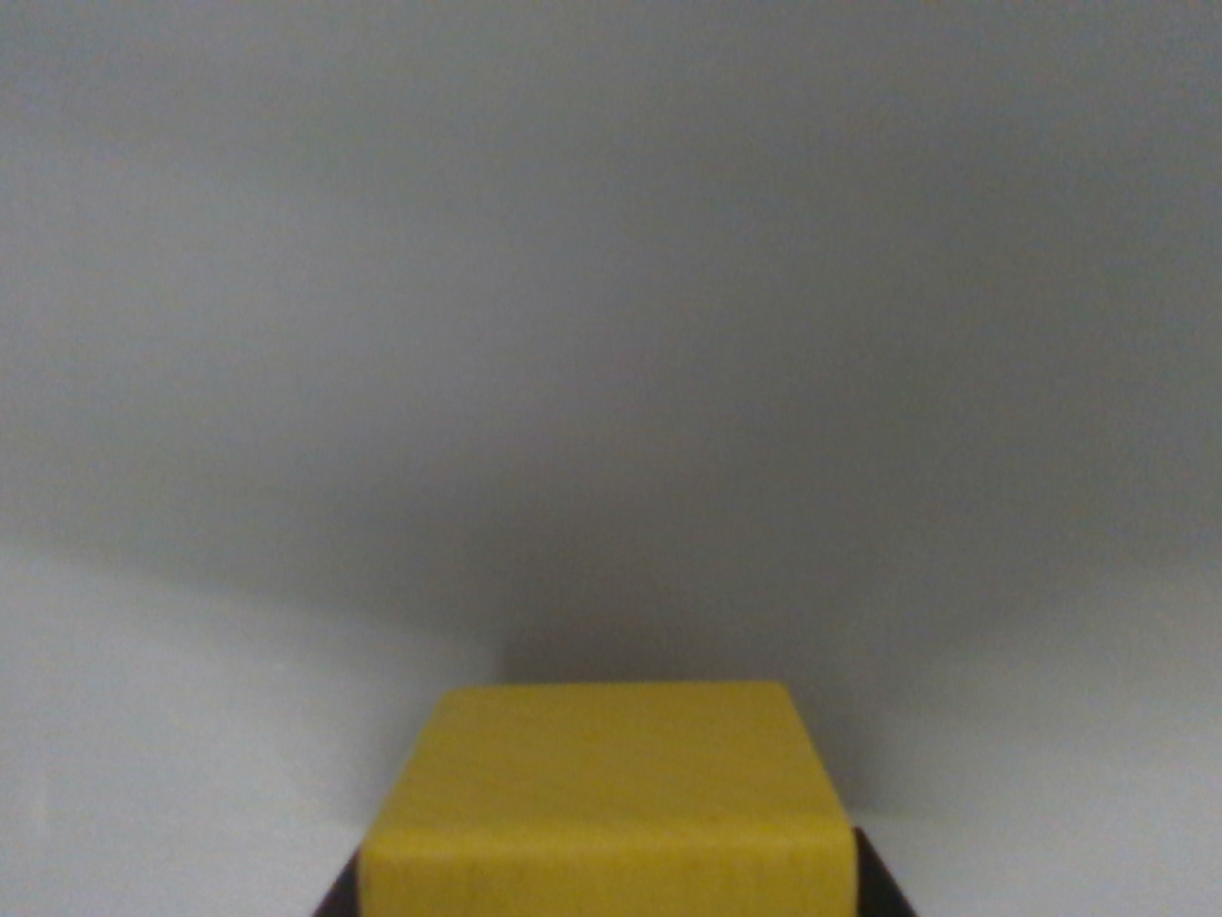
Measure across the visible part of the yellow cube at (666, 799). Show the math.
Physical size ≈ 4.1 cm
Endpoints: (388, 799), (837, 799)
Size in pixels = 837 − 388 = 449 px
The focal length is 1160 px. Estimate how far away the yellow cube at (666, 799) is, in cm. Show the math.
Depth = focal length × physical size / size in pixels = 1160 × 4.1 / 449 = 10.6 cm
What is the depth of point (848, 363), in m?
0.147
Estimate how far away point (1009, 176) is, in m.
0.145
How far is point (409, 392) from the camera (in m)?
0.146
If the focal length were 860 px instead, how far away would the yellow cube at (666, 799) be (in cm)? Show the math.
Depth = focal length × physical size / size in pixels = 860 × 4.1 / 449 = 7.9 cm
